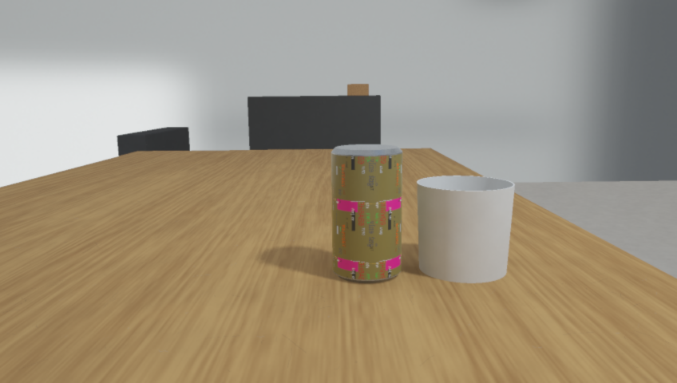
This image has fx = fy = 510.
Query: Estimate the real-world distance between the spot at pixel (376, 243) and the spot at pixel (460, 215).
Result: about 7.9 centimeters
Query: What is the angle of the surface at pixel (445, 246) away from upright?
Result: about 2°
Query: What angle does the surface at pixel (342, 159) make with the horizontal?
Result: about 89°
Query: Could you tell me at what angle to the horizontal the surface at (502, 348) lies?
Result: about 0°
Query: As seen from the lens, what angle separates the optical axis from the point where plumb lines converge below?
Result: about 80°
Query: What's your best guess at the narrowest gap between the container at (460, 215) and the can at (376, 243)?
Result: about 1.7 centimeters
